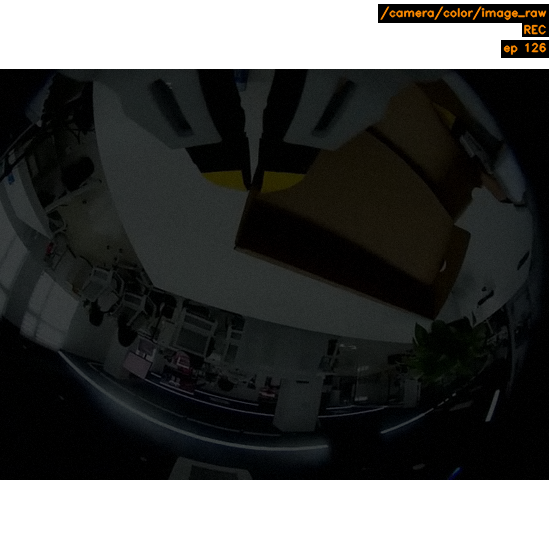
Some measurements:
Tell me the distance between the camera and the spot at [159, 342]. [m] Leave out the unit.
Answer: 3.07
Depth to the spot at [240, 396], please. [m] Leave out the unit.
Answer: 4.10
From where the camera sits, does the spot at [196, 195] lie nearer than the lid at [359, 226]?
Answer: No.
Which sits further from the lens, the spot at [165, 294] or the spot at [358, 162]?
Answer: spot at [165, 294]
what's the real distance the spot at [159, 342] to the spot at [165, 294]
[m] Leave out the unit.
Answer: 1.17
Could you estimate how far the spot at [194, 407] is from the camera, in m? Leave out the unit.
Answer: 3.53
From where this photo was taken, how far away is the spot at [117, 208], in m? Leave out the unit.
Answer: 0.38
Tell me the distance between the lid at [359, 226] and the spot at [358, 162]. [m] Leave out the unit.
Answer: 0.06
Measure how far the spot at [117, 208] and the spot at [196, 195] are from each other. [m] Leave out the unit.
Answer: 0.30
